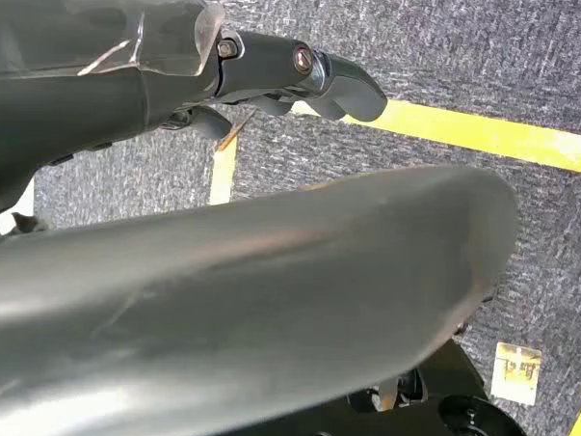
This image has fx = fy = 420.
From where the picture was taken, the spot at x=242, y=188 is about 22.0 inches away.
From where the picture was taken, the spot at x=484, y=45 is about 16.1 inches away.
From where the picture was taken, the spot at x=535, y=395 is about 18.0 inches away.
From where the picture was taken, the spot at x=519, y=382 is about 18.1 inches away.
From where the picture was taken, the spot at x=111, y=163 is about 25.6 inches away.
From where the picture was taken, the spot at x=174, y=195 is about 23.9 inches away.
